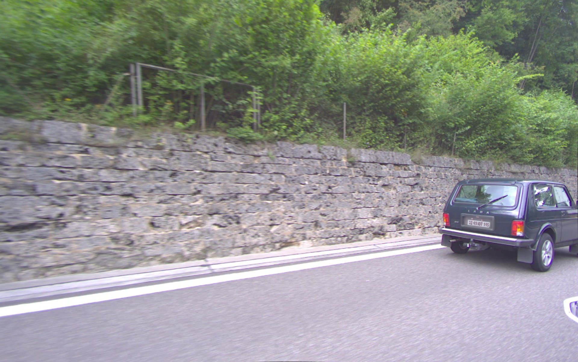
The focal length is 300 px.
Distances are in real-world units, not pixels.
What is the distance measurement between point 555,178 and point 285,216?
51.4 ft

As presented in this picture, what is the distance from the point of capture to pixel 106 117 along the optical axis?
17.2 ft

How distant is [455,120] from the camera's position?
1045 cm

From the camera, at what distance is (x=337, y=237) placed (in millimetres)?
6916

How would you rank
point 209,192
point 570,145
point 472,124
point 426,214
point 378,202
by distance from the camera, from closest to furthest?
point 426,214 < point 209,192 < point 378,202 < point 472,124 < point 570,145

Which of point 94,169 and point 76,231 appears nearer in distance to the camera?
point 76,231

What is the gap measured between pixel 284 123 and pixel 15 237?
519cm

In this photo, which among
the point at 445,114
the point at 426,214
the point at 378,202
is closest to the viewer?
the point at 426,214

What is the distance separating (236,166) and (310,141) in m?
2.10

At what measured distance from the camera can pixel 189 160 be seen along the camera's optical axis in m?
5.63

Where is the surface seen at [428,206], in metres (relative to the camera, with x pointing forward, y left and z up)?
(5.33, -2.48, -0.40)

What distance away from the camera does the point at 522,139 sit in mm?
12718

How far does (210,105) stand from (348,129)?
393 centimetres

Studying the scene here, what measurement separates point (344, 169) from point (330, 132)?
44.3 inches

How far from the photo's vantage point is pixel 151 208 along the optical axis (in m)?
5.16

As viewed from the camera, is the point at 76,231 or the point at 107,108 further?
the point at 107,108

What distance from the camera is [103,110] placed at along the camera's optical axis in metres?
5.15

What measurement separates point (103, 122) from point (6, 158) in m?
1.41

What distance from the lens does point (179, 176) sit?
5455mm

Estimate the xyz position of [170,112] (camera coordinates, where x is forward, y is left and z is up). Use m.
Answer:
(6.03, 2.46, 1.38)

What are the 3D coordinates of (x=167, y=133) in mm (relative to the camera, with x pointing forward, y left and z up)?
(5552, 2315, 894)

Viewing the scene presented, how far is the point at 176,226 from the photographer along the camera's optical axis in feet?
17.3

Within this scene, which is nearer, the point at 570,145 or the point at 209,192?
the point at 209,192
